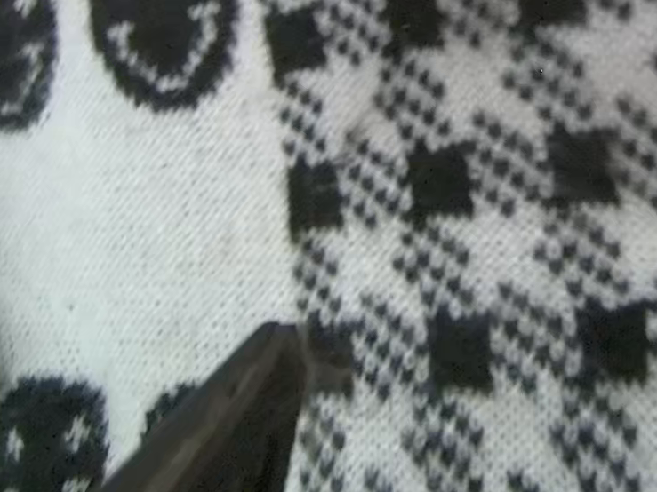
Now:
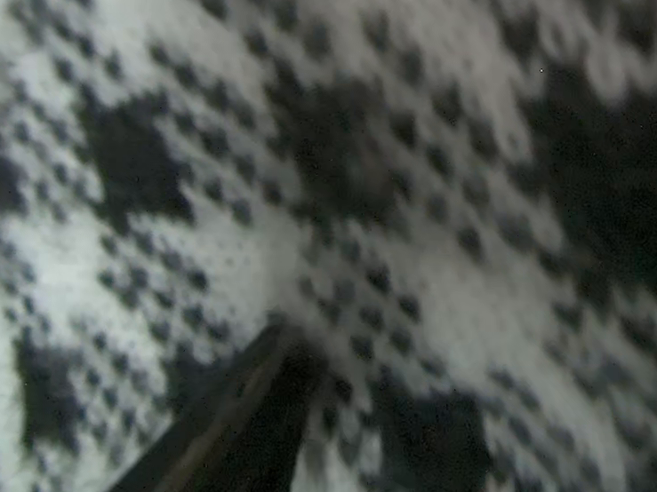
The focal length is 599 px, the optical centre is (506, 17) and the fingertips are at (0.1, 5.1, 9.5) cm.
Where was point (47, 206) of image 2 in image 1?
[361, 220]
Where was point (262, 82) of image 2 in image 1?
[543, 131]
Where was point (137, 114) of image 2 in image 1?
[453, 152]
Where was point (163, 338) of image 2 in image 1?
[429, 302]
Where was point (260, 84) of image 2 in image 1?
[542, 133]
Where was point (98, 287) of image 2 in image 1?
[389, 270]
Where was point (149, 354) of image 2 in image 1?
[418, 315]
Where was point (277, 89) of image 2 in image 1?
[553, 134]
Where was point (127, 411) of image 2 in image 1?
[395, 358]
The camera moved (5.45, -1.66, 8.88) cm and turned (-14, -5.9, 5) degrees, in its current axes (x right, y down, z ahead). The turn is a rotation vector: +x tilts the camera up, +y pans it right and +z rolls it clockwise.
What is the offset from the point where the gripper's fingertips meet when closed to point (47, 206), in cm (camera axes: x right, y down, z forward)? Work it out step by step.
Match in image 1: (361, 220)
Lens distortion: small
With the camera's turn undone = (361, 220) rotated by (14, 5.9, -5) degrees = (442, 73)
Disparity in x = 442 - 47 = 395 px
Pixels from centre = 442 - 506 = -64 px
Depth = (focal length * move right - pixels from centre * move ahead) / disparity = (599 * 5.45 - (-64) * 8.88) / 395 = (3264.55 - (-568.32)) / 395 = 3832.87 / 395 = 9.7 cm
Right of the camera: about -7.5 cm
Down from the camera: about 2.9 cm
From the fingertips = (right, down, depth) - fingertips = (-7.5, 2.9, 9.7) - (0.1, 5.1, 9.5) = (-7.6, -2.2, 0.2) cm
Would the fingertips close on that exact spot? no
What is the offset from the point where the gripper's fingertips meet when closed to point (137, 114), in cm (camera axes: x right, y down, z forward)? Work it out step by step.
Match in image 1: (453, 152)
Lens distortion: small
With the camera's turn undone = (453, 152) rotated by (14, 5.9, -5) degrees = (521, 5)
Disparity in x = 521 - 137 = 384 px
Pixels from centre = 521 - 506 = 15 px
Depth = (focal length * move right - pixels from centre * move ahead) / disparity = (599 * 5.45 - 15 * 8.88) / 384 = (3264.55 - 133.2) / 384 = 3131.35 / 384 = 8.2 cm
Right of the camera = (x - centre x) * depth / focal length = (137 - 506) * 8.2 / 599 = -5.1 cm
Down from the camera = (y - centre y) * depth / focal length = (114 - 17) * 8.2 / 599 = 1.3 cm
From the fingertips = (right, down, depth) - fingertips = (-5.1, 1.3, 8.2) - (0.1, 5.1, 9.5) = (-5.2, -3.8, -1.3) cm
Would the fingertips close on that exact spot? no
